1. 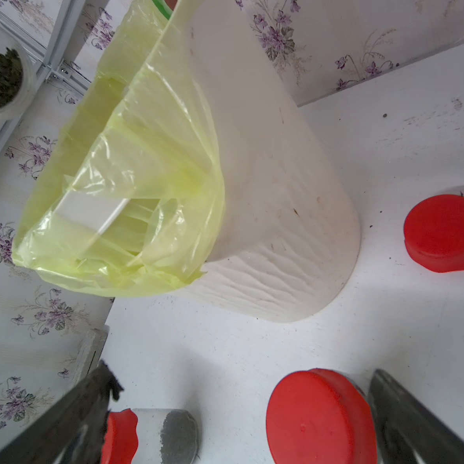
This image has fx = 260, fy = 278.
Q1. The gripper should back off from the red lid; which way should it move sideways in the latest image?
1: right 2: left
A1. 2: left

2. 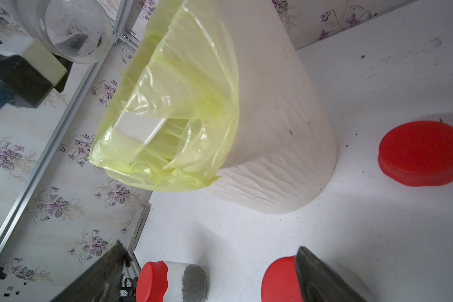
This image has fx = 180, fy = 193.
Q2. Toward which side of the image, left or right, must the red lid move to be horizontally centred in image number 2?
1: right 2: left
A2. 1: right

